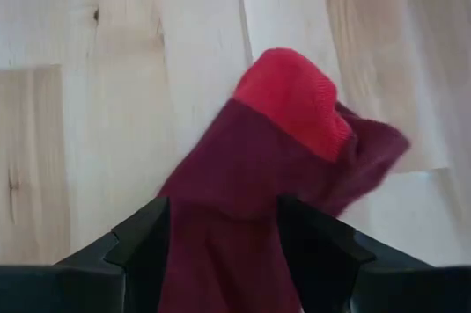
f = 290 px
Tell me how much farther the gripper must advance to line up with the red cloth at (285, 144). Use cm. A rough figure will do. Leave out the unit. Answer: 3
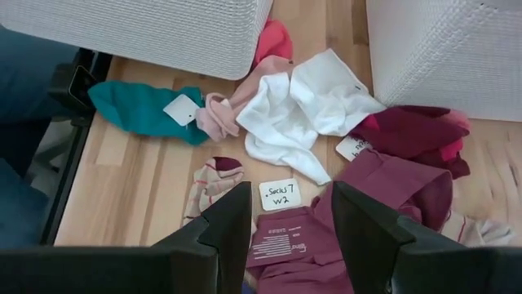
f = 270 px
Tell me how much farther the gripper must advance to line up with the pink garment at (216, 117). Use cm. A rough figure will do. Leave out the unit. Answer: 21
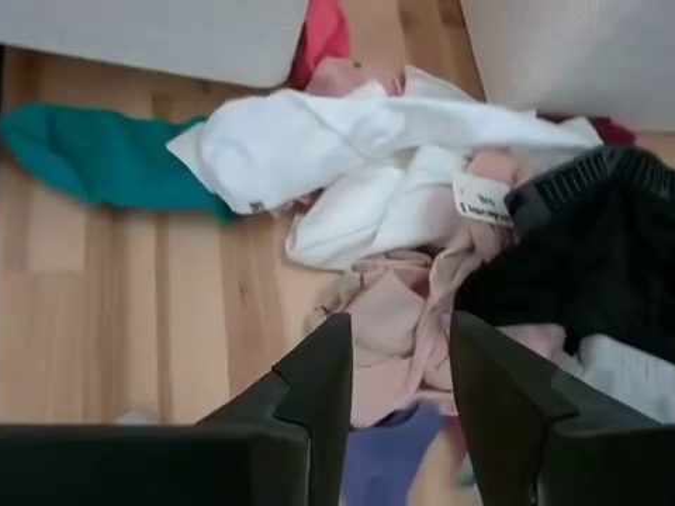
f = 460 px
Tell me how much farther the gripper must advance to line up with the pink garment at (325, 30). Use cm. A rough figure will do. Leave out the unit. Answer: 30
